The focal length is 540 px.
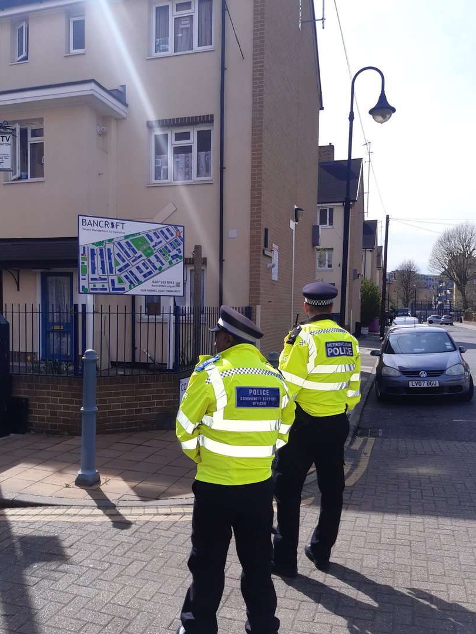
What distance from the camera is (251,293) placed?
11.6 metres

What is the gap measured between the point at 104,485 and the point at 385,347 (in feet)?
25.1

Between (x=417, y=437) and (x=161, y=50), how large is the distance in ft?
32.5

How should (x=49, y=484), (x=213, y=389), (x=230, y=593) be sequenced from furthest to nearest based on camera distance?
(x=49, y=484) > (x=230, y=593) > (x=213, y=389)

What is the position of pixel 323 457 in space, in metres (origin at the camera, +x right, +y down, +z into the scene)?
(0.61, 1.00, 3.85)

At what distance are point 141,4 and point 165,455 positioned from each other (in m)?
10.2

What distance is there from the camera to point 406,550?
4.20 meters

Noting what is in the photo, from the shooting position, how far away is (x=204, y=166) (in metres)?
12.1

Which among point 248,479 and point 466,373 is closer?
point 248,479

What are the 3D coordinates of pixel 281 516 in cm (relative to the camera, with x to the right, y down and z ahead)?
(30, 138, 375)

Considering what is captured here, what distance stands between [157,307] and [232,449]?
669 cm

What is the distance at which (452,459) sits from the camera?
6769mm

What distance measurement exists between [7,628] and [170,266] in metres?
6.16

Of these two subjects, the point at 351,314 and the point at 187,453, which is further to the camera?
the point at 351,314

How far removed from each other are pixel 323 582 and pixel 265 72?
10619 millimetres

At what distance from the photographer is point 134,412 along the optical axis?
7.84 m

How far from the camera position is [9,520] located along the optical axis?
4846 millimetres

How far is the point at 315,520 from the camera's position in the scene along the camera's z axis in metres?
4.87

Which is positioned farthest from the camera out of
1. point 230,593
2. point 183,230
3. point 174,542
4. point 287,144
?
point 287,144

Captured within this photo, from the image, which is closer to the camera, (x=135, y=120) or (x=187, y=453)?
(x=187, y=453)

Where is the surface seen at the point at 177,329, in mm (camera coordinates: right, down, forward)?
(-889, 185, 7953)

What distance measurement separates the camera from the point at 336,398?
151 inches

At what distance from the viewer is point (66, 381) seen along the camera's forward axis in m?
7.64
